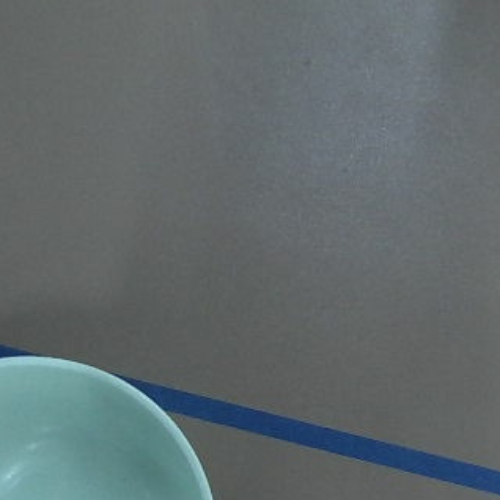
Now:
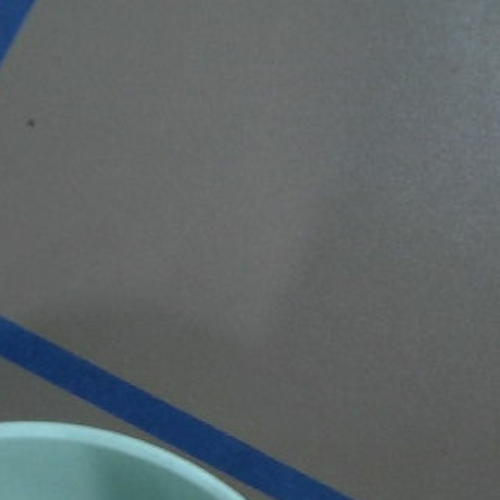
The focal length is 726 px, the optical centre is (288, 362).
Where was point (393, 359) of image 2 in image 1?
[208, 304]
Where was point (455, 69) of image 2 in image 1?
[205, 125]
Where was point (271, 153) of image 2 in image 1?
[104, 197]
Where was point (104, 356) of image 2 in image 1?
[26, 343]
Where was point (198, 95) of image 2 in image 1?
[52, 171]
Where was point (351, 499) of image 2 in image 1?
[201, 395]
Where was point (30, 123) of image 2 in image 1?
out of view
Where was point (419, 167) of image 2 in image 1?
[197, 187]
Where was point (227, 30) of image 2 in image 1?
[61, 129]
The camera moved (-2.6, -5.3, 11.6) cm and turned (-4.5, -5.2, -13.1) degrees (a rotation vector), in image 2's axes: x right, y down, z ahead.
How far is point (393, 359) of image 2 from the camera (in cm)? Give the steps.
In image 1: (208, 304)
Lens distortion: small
Without the rotation = (208, 304) rotated by (4.5, 5.2, 13.1) degrees = (295, 238)
Disparity in y = 238 - 359 = -121 px
Pixels from centre = 238 - 362 = -124 px
Depth = (focal length × move down - pixels from centre × move ahead) / disparity = (726 × (-5.3) - (-124) × 11.6) / (-121) = (-3847.8 - (-1438.4)) / (-121) = -2409.4 / (-121) = 19.9 cm
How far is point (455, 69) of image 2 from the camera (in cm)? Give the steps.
In image 1: (205, 125)
Lens distortion: small
Without the rotation = (205, 125) rotated by (4.5, 5.2, 13.1) degrees = (333, 56)
Disparity in x = 333 - 455 = -122 px
Pixels from centre = 333 - 288 = 45 px
Depth = (focal length × move right - pixels from centre × move ahead) / disparity = (726 × (-2.6) - 45 × 11.6) / (-122) = (-1887.6 - 522) / (-122) = -2409.6 / (-122) = 19.8 cm
